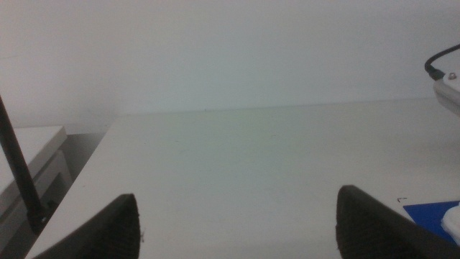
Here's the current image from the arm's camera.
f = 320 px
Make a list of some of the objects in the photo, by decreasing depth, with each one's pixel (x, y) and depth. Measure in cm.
white cabinet: [47, 164], 56.0 cm
black pole: [38, 216], 43.9 cm
blue mat: [429, 216], 35.2 cm

